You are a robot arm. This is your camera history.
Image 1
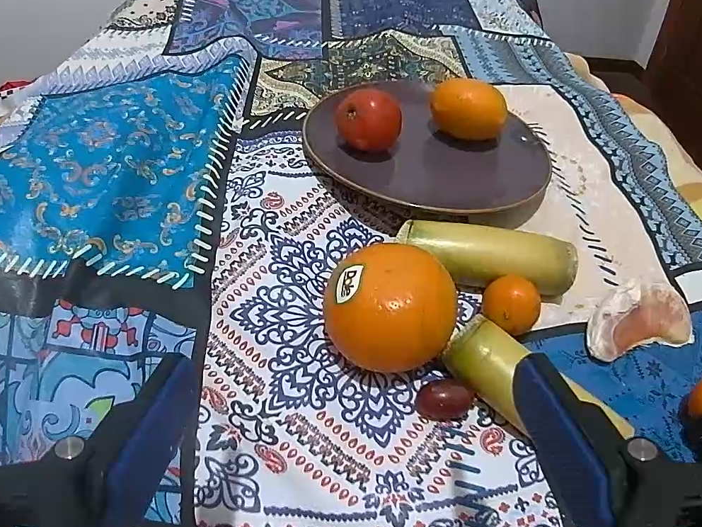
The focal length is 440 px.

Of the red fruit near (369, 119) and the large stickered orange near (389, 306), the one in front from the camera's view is the large stickered orange.
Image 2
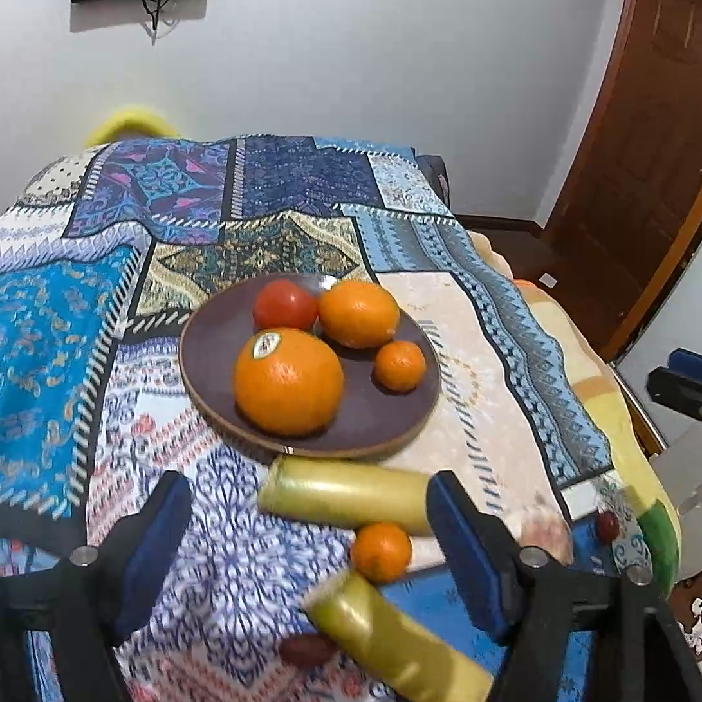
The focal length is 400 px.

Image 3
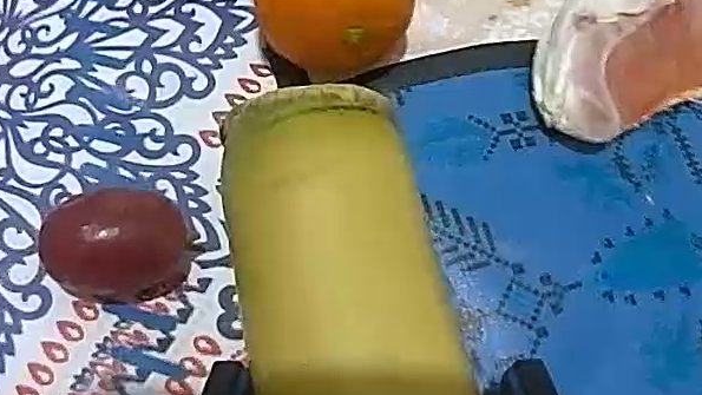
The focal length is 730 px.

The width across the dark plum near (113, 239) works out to 21 millimetres.
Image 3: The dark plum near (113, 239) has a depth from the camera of 122 millimetres.
